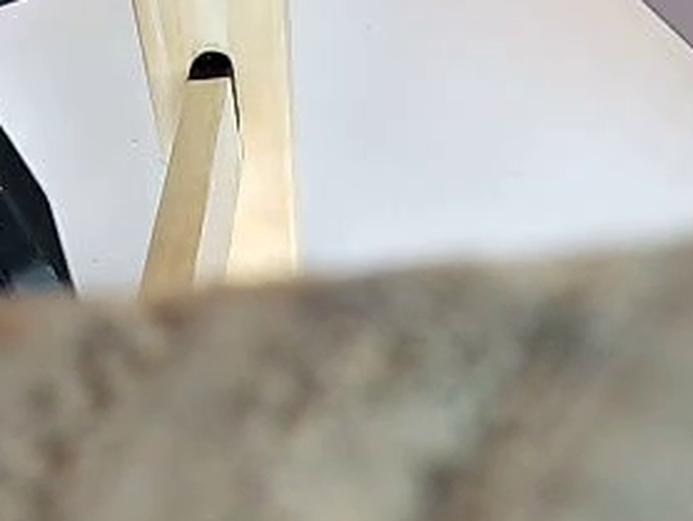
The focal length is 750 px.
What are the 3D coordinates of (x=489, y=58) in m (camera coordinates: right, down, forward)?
(0.062, -0.088, 0.386)

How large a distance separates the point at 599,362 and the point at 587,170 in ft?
1.012

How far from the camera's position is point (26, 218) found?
10.3 cm

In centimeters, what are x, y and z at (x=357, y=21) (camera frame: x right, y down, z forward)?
(0.3, -11.6, 41.4)

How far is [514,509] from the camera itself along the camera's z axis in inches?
1.42

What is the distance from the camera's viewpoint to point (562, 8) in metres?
0.401

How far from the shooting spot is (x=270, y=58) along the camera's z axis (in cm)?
15.2

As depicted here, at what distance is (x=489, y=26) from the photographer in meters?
0.400

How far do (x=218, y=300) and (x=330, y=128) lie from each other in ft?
1.092

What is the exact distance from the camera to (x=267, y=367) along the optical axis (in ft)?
0.126

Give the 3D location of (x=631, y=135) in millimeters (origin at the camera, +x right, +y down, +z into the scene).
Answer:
(111, -46, 345)

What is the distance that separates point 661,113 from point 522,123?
5.3cm

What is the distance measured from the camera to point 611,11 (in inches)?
15.59

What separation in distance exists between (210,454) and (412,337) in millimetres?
12

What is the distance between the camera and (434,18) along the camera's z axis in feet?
1.338

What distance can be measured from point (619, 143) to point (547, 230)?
2.08 inches

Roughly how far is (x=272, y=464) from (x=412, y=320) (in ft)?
0.035

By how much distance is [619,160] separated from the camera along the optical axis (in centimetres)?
33.8
